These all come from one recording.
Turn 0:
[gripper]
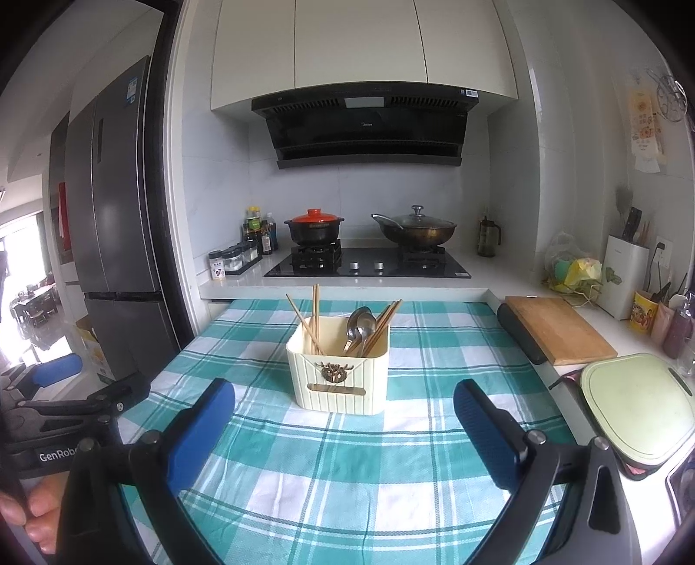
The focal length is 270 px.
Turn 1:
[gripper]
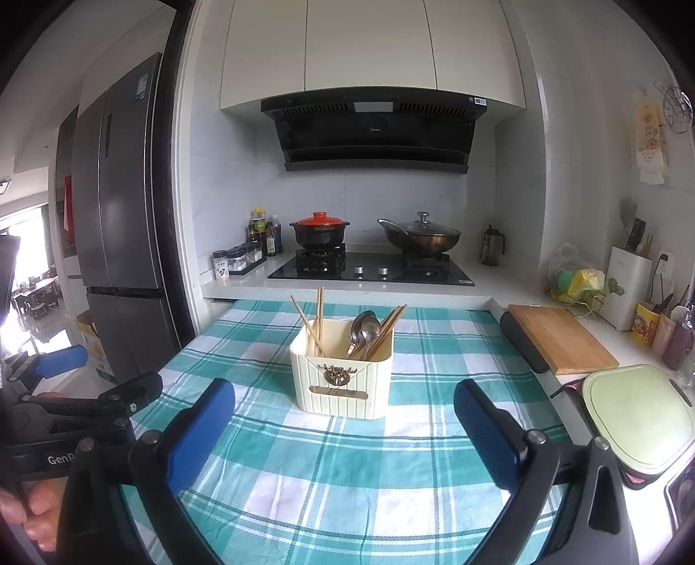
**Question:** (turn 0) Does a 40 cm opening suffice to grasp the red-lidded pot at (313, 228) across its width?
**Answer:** Yes.

